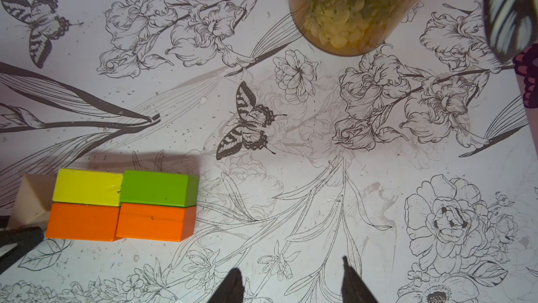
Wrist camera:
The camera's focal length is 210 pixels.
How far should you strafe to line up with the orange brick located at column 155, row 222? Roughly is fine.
left: 131 millimetres
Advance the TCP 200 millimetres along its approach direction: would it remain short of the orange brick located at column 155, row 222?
nope
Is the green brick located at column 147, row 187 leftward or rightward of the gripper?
left
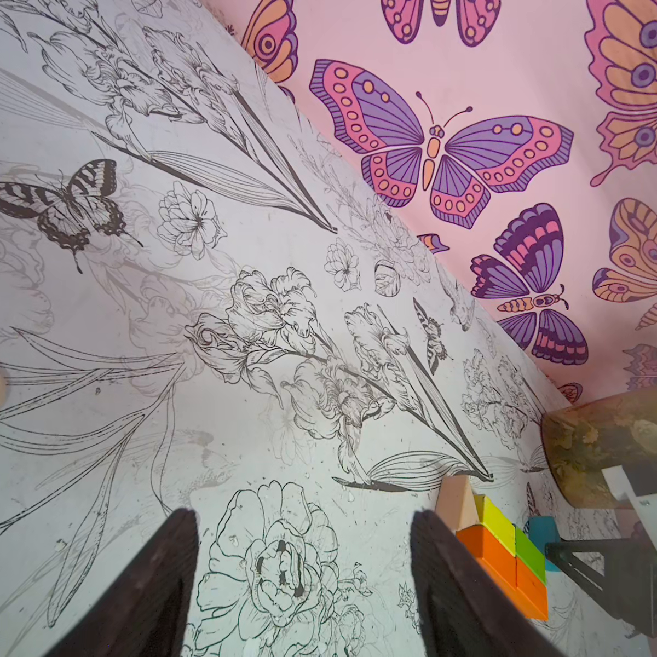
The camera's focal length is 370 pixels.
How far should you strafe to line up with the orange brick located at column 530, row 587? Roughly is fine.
right: 222 millimetres
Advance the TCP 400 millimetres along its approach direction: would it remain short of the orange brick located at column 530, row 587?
nope
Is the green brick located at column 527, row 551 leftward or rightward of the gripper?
right
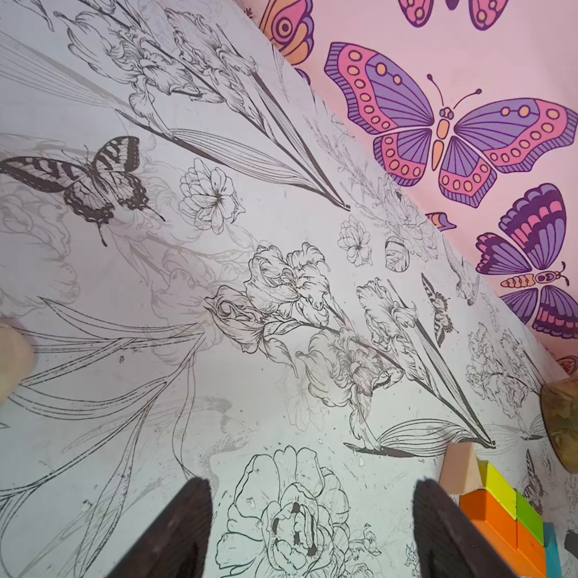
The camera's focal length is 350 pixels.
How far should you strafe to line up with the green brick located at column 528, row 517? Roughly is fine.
right: 236 millimetres
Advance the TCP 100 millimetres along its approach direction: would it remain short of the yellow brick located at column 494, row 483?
yep
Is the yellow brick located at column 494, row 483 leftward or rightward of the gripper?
right
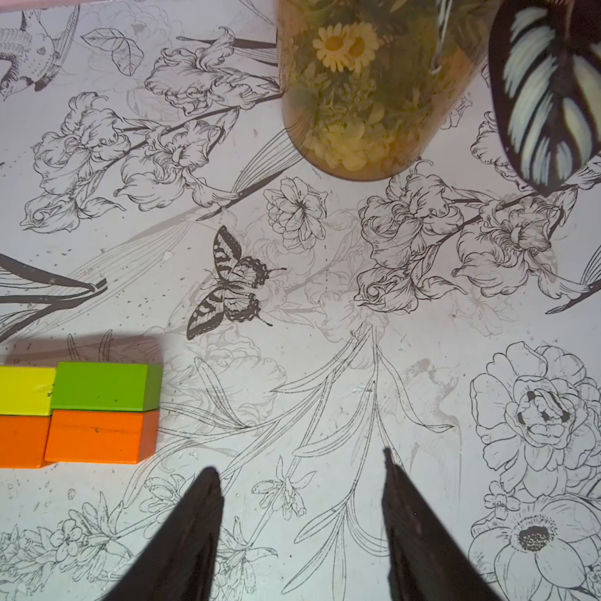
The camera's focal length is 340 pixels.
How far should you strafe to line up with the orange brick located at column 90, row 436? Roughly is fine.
left: 139 millimetres
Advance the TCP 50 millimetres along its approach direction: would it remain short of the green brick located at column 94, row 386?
yep
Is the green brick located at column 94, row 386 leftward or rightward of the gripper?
left
